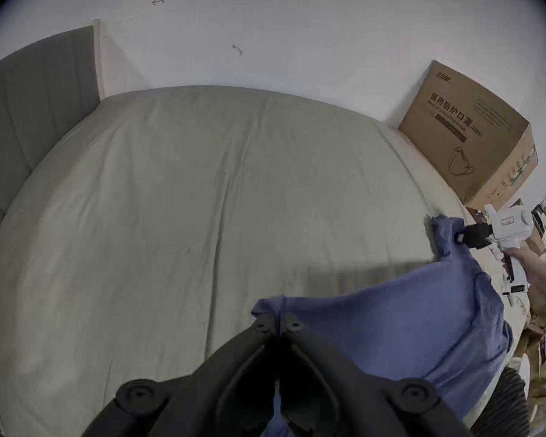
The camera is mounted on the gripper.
**Question:** Which is the more distant of the surface at [265, 296] and the surface at [343, 252]?
**Answer:** the surface at [343, 252]

**Question:** Please report the distance between the lens and the surface at [122, 209].
**Answer:** approx. 0.241 metres

**Question:** The surface at [306, 126] vs the surface at [329, 347]: is the first one farther from the camera?
**Answer:** yes

**Question:** At what distance from the camera does the surface at [309, 215] appear?
**Answer:** approx. 0.305 metres

**Question:** Let me know the depth of the surface at [227, 394].
**Answer:** approx. 0.046 metres

**Question:** Measure how far the surface at [329, 347] and the surface at [343, 252] are from each other.
**Answer:** approx. 0.220 metres

**Question:** Any idea how far the surface at [122, 209] is from the surface at [306, 126]?
**Answer:** approx. 0.505 metres

